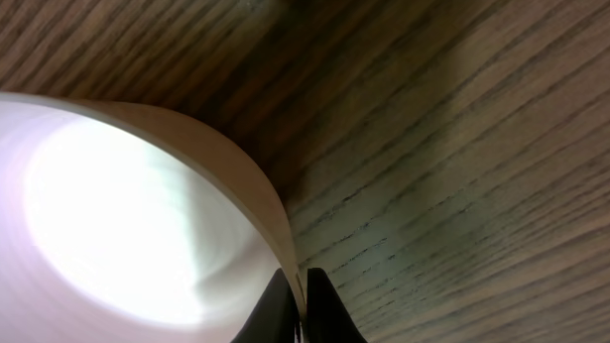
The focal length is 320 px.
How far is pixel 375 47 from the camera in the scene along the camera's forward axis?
94 millimetres

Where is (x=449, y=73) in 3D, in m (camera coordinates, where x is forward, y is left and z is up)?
(0.096, -0.043, 0.029)

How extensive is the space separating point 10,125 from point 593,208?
195 millimetres

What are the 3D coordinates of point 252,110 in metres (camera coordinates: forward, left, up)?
(0.103, 0.017, 0.020)

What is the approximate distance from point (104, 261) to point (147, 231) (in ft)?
0.079

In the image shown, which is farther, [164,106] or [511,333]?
[511,333]

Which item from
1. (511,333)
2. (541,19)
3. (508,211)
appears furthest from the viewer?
(511,333)

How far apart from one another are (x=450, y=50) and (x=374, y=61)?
22mm

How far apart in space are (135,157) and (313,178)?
6.3cm

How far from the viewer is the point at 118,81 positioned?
0.100 m

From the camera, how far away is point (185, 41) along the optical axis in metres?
0.095

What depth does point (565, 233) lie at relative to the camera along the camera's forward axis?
0.118 m

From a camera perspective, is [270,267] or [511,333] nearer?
[270,267]

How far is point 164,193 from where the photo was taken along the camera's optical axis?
117 millimetres

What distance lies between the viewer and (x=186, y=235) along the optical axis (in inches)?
4.88

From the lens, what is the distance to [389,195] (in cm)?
11.4

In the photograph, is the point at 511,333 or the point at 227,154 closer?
the point at 227,154

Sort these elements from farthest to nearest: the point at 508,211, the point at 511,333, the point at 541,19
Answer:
the point at 511,333
the point at 508,211
the point at 541,19

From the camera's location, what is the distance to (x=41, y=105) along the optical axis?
9.4 cm

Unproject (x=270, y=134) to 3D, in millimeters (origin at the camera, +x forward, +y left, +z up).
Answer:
(106, 11, 12)

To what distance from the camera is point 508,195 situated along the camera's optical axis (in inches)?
4.43

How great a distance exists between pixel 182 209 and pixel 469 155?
0.103 m

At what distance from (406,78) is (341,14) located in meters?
0.027
